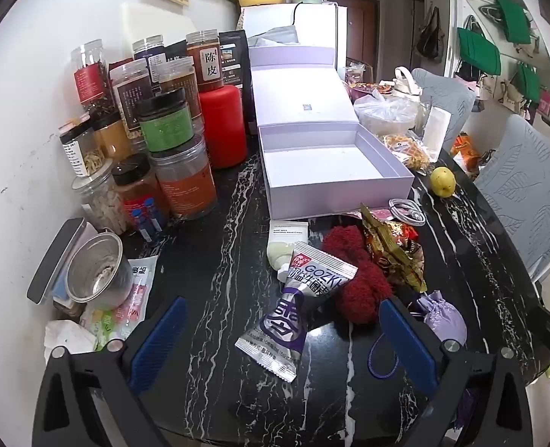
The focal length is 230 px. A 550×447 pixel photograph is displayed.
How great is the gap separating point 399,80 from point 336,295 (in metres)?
0.65

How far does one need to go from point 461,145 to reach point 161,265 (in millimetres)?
2276

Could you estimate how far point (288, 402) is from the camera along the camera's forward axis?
163 millimetres

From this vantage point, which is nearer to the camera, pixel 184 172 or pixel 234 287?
pixel 234 287

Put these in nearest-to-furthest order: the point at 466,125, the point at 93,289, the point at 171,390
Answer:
1. the point at 171,390
2. the point at 93,289
3. the point at 466,125

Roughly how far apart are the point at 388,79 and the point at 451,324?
3808mm

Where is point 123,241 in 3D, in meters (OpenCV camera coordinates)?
(-0.243, 0.028, 0.316)

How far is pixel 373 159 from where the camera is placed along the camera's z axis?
42.2 cm

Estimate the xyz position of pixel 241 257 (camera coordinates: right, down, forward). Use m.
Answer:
(-0.042, 0.042, 0.287)

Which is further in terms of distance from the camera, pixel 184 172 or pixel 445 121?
pixel 445 121

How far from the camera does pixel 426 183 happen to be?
386 millimetres

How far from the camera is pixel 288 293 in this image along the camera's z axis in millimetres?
190

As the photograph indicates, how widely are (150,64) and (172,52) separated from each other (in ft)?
0.31

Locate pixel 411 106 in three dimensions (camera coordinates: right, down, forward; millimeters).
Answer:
(313, -272, 420)

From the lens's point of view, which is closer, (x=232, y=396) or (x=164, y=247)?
(x=232, y=396)

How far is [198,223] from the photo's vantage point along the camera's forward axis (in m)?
0.34

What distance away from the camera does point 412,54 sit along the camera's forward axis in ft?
6.58

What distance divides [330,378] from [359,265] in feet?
0.37

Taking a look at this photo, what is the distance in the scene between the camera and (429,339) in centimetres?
6.4

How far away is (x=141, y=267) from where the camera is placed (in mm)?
276

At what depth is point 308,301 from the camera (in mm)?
194

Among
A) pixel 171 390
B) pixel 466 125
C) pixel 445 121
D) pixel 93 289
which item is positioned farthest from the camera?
pixel 466 125

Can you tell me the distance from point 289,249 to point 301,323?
0.10 metres
